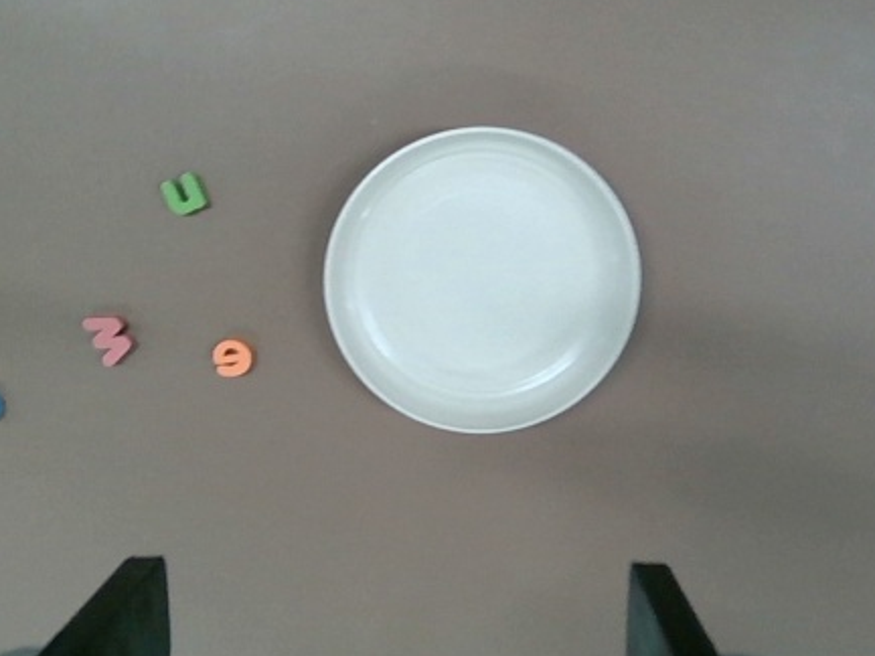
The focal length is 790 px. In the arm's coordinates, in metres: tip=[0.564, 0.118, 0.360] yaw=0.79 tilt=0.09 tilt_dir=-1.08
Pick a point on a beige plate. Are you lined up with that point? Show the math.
Beige plate: at (483, 278)
Where the gripper would land: (449, 275)
Offset right in the image: about 0.023 m
Offset up in the image: about -0.003 m
Image right, in the arm's axes = (cos(yaw), sin(yaw)) = (cos(0.79), sin(0.79)) = (0.704, 0.710)
Image up, in the arm's axes = (-sin(yaw), cos(yaw)) = (-0.710, 0.704)
Move = offset right * image right + offset up * image up = 0.023 * (0.704, 0.710) + (-0.003) * (-0.710, 0.704) = (0.018, 0.014) m
Target = tip + move = (0.564, 0.118) + (0.018, 0.014) = (0.582, 0.132) m
Length of the move = sqrt(0.018^2 + 0.014^2) = 0.023 m
Lined up (within 0.02 m)? 0.023 >= 0.02, so no
